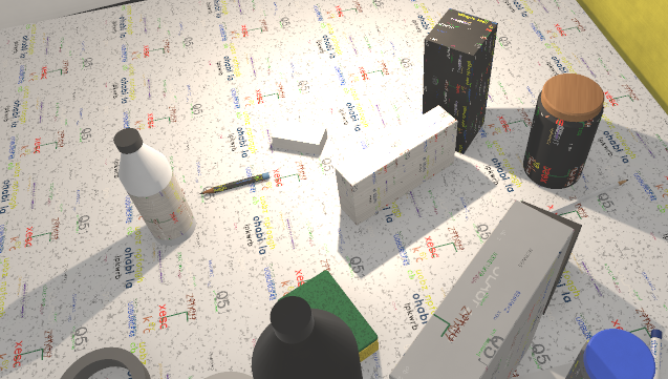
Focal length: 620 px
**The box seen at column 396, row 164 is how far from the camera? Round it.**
32 in

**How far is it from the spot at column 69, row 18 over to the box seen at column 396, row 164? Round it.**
30 in

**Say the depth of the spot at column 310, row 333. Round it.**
18 in

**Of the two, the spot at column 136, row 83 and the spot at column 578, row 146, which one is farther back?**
the spot at column 136, row 83

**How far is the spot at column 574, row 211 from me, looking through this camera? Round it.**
33 in

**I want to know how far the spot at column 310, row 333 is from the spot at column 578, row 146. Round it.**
20 in

